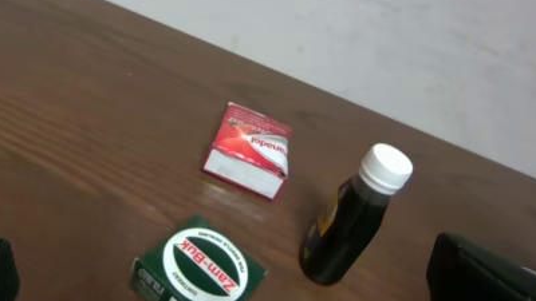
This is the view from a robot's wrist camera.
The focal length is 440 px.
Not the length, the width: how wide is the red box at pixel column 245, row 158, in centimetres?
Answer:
6.5 centimetres.
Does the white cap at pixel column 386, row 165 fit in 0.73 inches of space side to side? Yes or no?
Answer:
No.
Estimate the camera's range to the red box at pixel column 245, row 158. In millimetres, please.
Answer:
366 millimetres.
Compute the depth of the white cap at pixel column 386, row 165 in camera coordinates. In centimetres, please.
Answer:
27.7 centimetres.
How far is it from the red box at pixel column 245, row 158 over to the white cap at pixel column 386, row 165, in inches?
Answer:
4.8 inches.
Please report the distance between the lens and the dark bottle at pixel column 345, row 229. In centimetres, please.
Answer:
29.7 centimetres.
